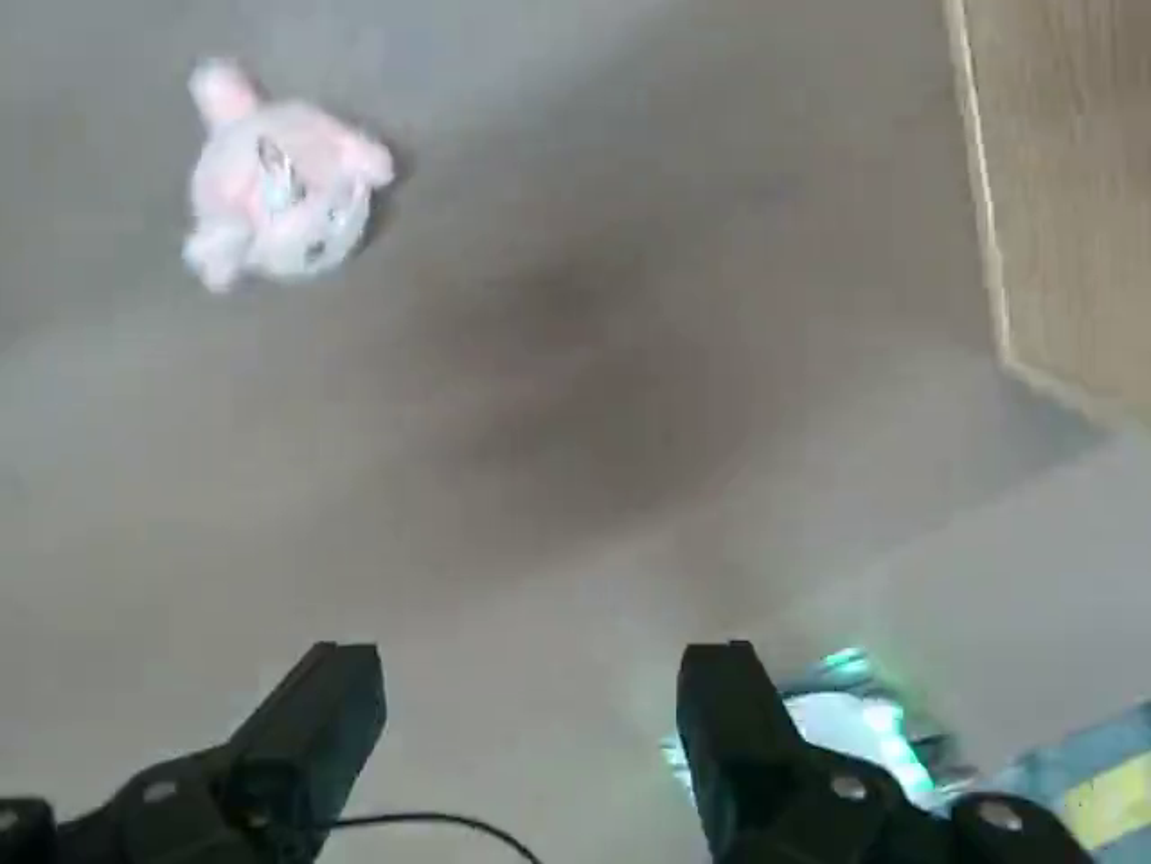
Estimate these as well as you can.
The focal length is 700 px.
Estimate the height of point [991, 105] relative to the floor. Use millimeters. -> 24 mm.
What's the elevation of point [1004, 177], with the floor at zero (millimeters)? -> 27 mm.
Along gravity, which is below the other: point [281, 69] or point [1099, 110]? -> Point [281, 69].
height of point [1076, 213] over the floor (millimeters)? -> 80 mm.
